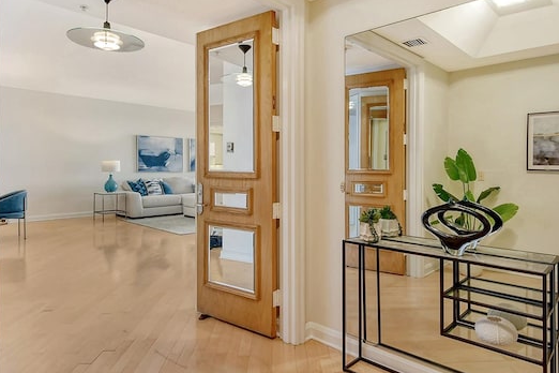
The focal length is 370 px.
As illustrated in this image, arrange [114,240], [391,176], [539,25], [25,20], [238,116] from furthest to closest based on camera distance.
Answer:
[114,240] > [25,20] > [238,116] > [391,176] > [539,25]

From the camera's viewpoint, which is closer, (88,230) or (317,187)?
(317,187)

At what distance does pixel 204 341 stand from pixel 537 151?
7.70ft

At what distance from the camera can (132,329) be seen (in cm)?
283

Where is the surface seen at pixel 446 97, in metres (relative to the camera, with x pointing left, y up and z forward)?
(-0.94, 0.51, 2.04)

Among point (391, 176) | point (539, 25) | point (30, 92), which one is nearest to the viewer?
point (539, 25)

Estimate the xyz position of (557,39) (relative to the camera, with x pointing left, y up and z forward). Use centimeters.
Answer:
(-128, 68, 164)

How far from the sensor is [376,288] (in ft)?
8.21

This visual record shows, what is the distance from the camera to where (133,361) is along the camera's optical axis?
237cm

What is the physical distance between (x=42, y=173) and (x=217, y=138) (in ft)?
22.1

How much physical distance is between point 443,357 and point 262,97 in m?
2.01

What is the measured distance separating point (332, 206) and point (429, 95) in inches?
37.2

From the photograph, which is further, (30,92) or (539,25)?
(30,92)

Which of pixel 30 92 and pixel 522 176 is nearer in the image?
pixel 522 176

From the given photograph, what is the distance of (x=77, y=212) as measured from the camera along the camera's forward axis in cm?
853

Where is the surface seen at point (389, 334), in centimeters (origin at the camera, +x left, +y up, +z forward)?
(-72, -96, 241)

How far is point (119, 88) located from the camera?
786 centimetres

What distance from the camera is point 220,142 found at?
9.72 ft

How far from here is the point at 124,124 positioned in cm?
914

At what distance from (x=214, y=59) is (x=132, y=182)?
650 cm

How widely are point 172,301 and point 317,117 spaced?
214 cm

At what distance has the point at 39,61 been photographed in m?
6.16

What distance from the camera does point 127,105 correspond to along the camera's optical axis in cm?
916
